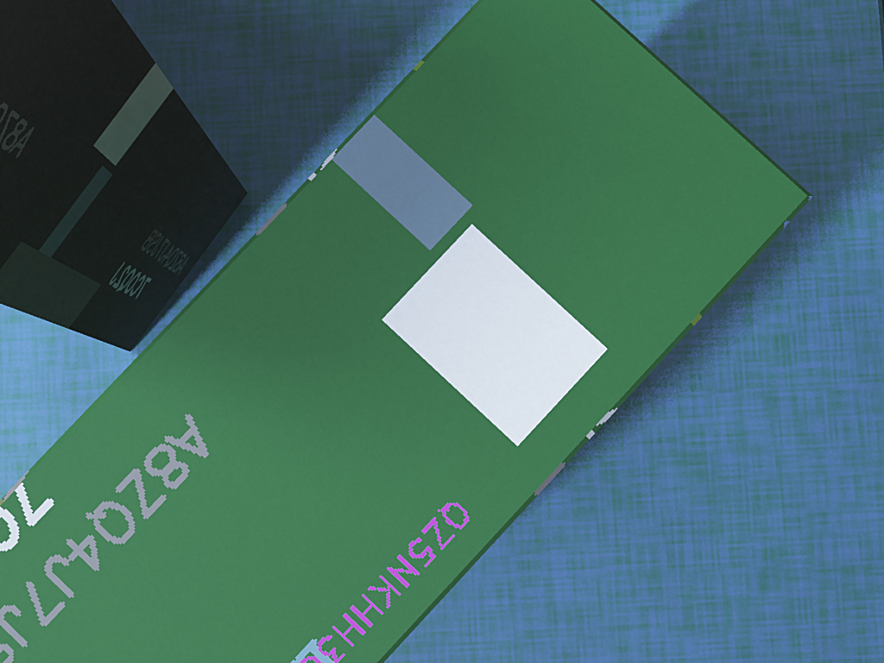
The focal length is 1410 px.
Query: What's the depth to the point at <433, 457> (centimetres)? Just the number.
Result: 22.3
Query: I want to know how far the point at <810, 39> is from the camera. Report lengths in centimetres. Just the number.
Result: 45.1
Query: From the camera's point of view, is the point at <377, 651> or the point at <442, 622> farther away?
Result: point at <442, 622>
